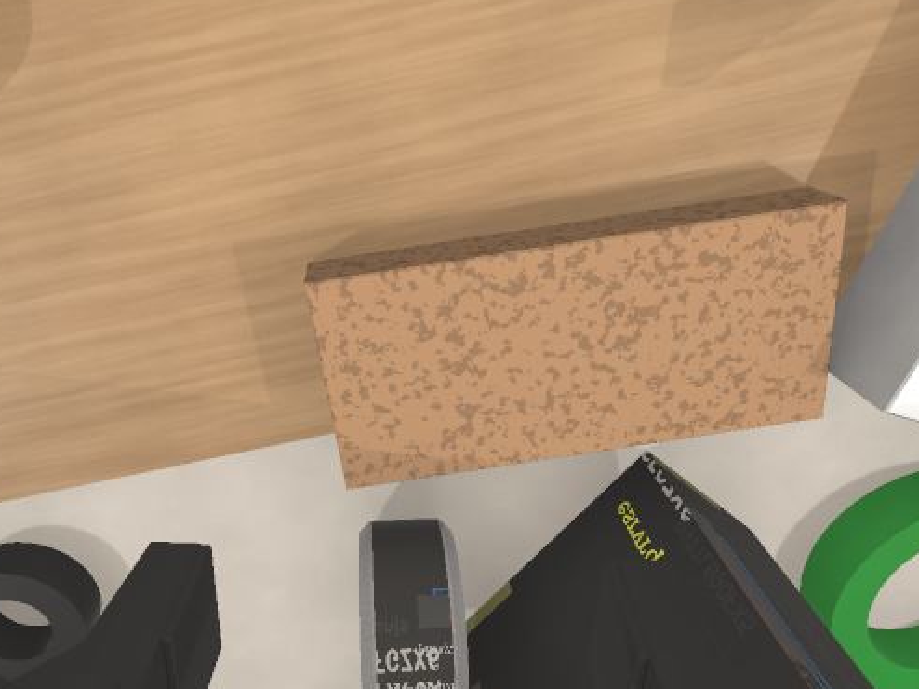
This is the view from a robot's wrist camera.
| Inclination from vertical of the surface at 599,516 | 0 deg |
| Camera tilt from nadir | 25 deg |
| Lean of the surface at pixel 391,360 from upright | 90 deg |
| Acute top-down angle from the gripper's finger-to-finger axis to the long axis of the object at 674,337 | 9 deg |
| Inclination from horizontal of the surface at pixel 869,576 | 0 deg |
